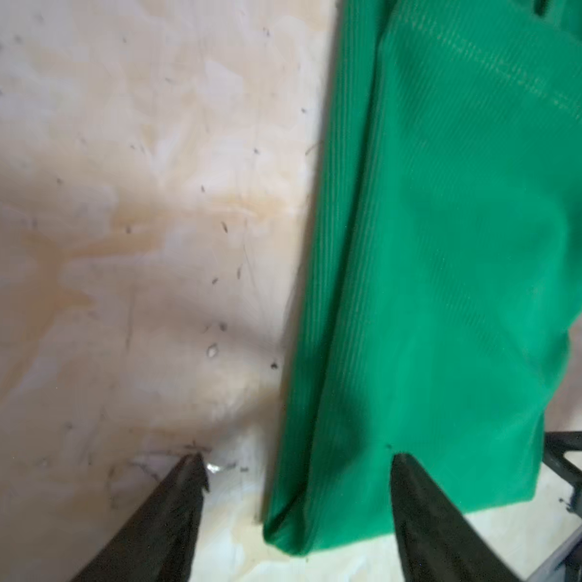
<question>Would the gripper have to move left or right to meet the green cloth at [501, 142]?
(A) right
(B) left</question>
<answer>(A) right</answer>
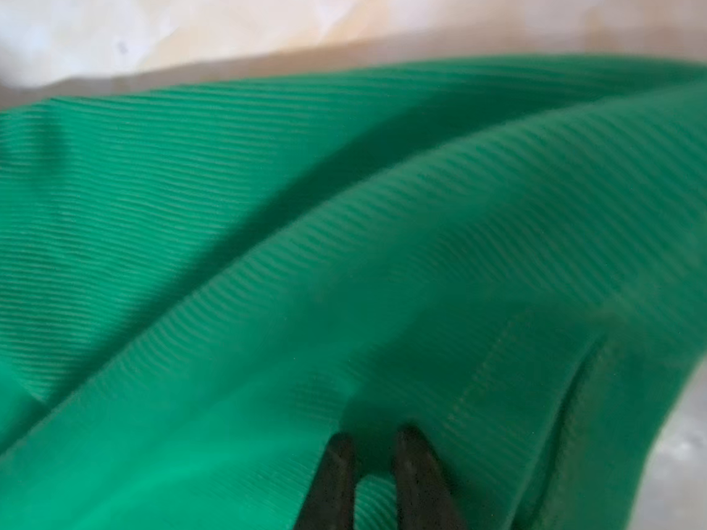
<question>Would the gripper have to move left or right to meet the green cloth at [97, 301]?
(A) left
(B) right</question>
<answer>(A) left</answer>
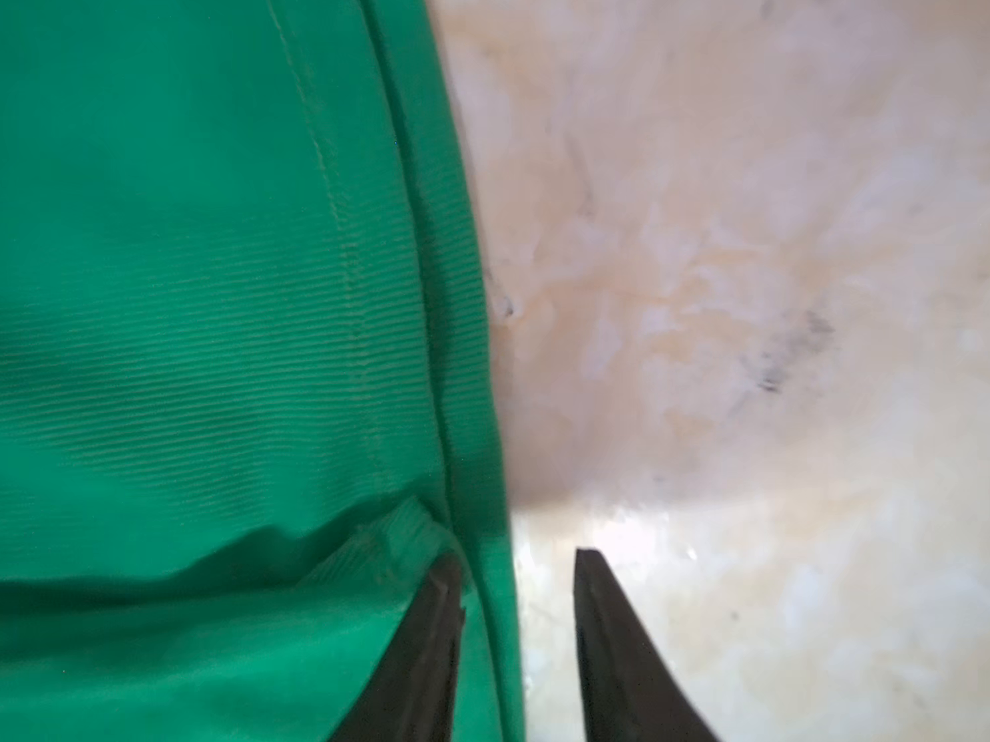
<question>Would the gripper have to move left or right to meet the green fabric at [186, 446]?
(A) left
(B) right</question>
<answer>(A) left</answer>
